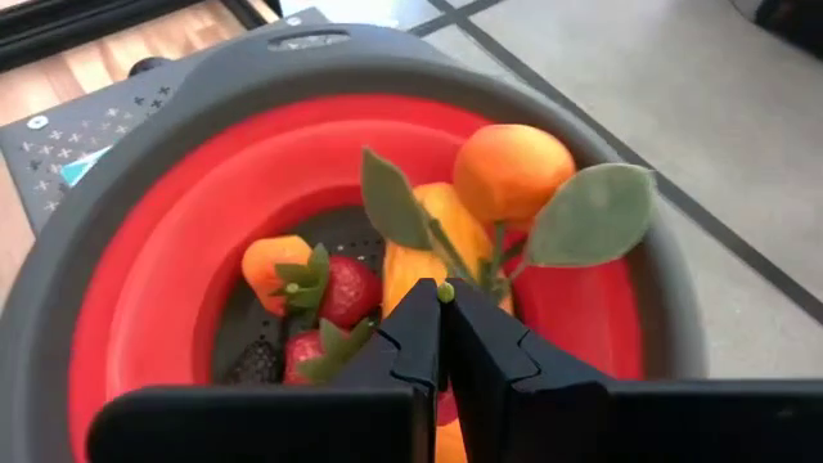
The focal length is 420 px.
The red strawberry seen at column 352, row 296 is the target; the vertical direction the orange fruit seen at column 512, row 162 needs to travel in the image is down.
To reach the orange fruit seen at column 512, row 162, the red bowl seen at column 270, row 174 would have to move horizontally in the image, toward the right.
If the robot picked up the red strawberry seen at column 352, row 296, it would carry it to the orange fruit seen at column 512, row 162 by moving it to the right in the frame.
Sliding the red strawberry seen at column 352, row 296 over to the red bowl seen at column 270, row 174 would move it in the image in this vertical direction: up.
